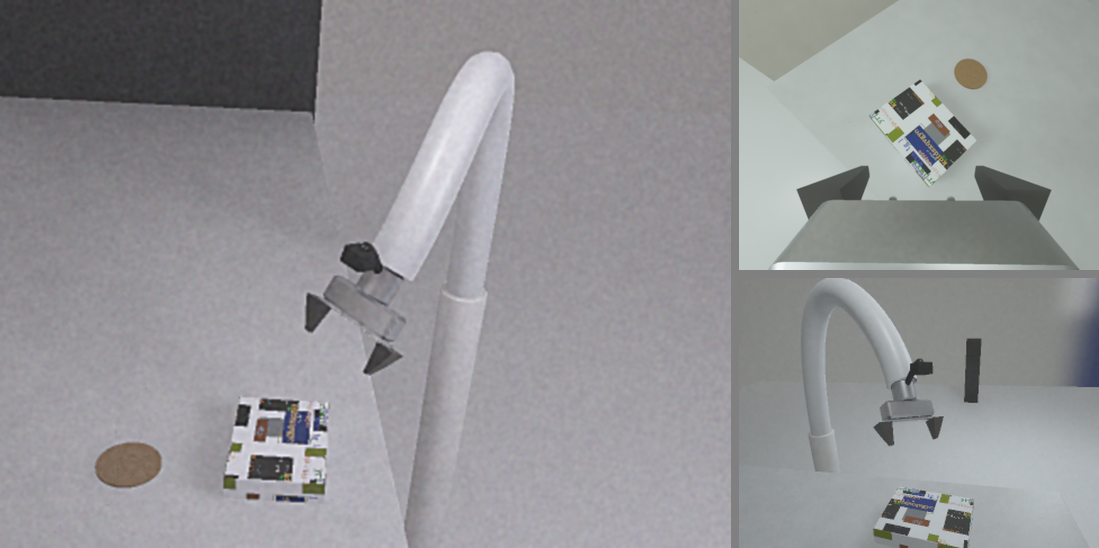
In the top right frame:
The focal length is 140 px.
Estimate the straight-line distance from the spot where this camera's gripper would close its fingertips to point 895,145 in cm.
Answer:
12.9

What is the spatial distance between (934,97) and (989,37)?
27.7 cm

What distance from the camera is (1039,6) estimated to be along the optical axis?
1.480ft

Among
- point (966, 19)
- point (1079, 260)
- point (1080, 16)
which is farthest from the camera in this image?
point (1080, 16)

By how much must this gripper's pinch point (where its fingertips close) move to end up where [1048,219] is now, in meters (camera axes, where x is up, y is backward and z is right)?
(-0.141, -0.157, 0.267)

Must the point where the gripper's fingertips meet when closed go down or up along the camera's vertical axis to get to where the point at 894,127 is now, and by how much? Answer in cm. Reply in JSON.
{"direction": "up", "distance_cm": 5.0}

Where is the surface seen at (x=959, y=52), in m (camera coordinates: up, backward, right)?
(0.216, -0.368, 0.107)

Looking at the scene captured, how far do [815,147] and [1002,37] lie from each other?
1210 millimetres

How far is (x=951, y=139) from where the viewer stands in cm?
27.2

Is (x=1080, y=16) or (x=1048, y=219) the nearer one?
(x=1048, y=219)

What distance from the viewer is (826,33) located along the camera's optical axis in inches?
20.05

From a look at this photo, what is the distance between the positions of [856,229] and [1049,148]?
0.43 m

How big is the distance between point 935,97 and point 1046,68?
14.00 inches

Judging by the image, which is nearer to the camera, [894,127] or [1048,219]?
[894,127]

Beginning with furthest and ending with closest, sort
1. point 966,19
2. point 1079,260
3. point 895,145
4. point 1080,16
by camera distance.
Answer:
1. point 1080,16
2. point 966,19
3. point 1079,260
4. point 895,145

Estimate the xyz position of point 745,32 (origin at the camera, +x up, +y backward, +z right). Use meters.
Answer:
(0.263, -0.360, -0.445)

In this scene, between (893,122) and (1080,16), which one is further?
(1080,16)

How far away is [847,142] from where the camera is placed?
280 millimetres

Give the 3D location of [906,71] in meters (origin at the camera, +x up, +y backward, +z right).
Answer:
(0.151, -0.335, -0.029)

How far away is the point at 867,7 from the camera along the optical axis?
55.7 centimetres

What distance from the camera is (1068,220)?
11.72 inches

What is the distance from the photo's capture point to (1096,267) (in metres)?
0.28

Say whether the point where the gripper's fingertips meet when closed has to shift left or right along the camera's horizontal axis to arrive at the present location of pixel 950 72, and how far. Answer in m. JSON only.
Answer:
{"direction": "right", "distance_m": 0.075}

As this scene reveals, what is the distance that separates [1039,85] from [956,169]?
1.083 ft

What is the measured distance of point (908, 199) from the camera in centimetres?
26.9

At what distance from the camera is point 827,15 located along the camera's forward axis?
1.548 feet

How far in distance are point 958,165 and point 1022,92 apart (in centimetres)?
26.1
